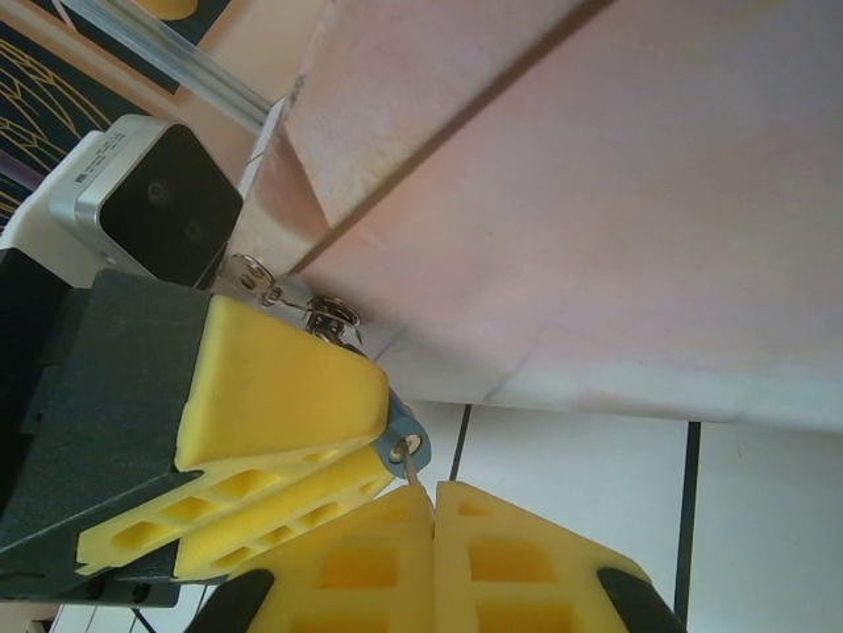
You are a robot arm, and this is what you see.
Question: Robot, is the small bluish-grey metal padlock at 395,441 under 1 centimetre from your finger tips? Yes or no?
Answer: No.

